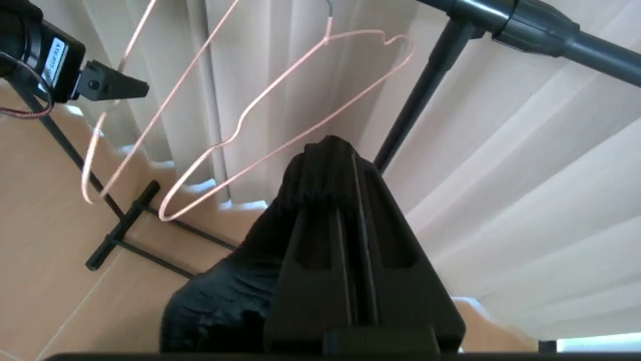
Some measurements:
Checking: how far is pixel x=228, y=35 from my camera right now in centimeters? 70.2
What's the camera depth reading for pixel x=509, y=268 in centimeters? 102.2
How far is pixel x=68, y=230 from pixel x=228, y=35 in centimeters? 107.5
What's the distance to pixel x=456, y=176 from the camera position in centimeters? 79.3
Given pixel x=68, y=230 and pixel x=575, y=108, return the one farther from the camera. pixel x=68, y=230
Range to pixel x=399, y=62 in centimeters? 60.9
Checking: how far is pixel x=575, y=108 from pixel x=399, y=62 in centimeters? 30.8
